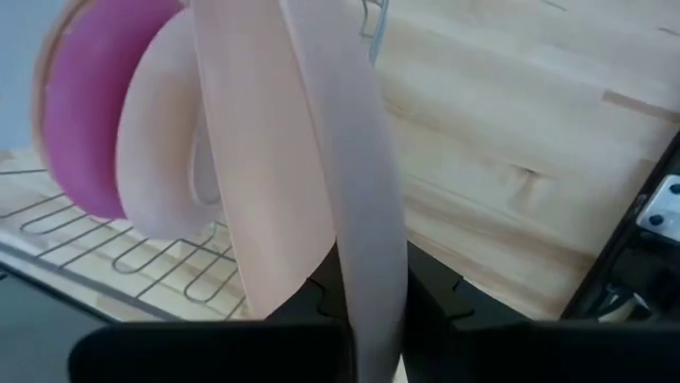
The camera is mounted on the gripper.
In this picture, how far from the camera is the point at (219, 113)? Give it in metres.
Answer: ~0.199 metres
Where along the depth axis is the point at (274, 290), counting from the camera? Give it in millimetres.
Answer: ~198 millimetres
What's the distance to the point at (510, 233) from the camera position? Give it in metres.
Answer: ~0.350 metres
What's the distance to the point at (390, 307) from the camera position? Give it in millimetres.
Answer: ~71 millimetres
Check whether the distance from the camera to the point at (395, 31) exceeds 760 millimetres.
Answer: no
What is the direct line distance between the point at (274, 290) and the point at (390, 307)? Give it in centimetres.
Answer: ~14.0 centimetres
